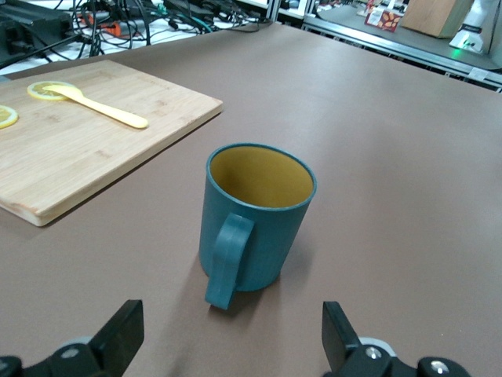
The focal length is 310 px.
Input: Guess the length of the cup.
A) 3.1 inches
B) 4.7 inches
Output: B
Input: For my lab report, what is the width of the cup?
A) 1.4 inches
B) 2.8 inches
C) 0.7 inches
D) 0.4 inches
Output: B
